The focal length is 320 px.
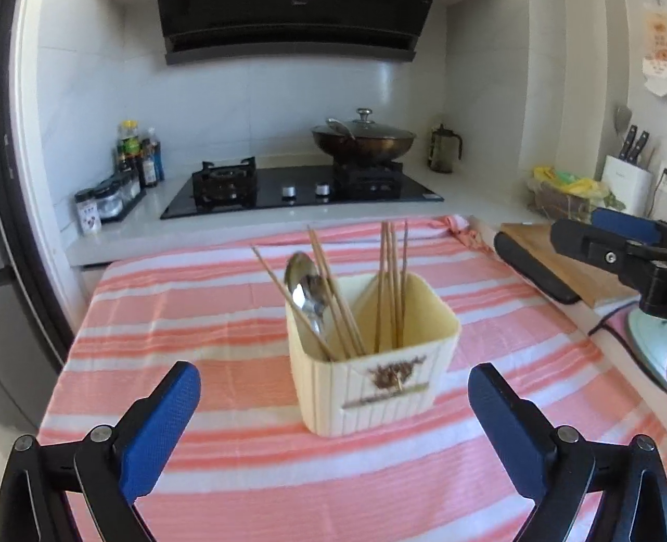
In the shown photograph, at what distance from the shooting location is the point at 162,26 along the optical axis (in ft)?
2.23

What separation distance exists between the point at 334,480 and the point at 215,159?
1132 mm

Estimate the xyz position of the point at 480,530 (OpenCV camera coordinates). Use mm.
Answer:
(144, 251, 210)

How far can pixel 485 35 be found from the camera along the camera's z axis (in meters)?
0.79

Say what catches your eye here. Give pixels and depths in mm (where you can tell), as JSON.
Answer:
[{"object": "pink-and-white striped cloth", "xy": [283, 491], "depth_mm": 259}, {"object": "metal spoon", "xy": [307, 293], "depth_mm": 334}, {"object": "cream utensil holder", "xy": [372, 351]}]

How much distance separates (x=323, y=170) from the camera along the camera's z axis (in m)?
1.08

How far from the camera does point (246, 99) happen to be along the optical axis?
101.7 cm

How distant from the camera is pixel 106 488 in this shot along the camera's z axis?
0.04 meters

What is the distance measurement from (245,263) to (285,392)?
32.4 centimetres

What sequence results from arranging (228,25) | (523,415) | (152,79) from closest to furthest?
(523,415) < (228,25) < (152,79)

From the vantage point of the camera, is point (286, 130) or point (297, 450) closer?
point (297, 450)

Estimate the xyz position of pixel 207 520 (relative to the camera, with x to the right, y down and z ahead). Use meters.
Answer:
(-0.120, 0.237, 0.220)

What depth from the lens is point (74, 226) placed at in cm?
61.3

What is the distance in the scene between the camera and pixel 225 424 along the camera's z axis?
32.2 centimetres

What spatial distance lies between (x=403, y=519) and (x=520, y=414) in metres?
0.25

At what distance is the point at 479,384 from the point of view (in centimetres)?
9.8

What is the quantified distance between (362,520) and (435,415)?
15.5 cm

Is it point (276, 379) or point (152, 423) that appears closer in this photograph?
point (152, 423)
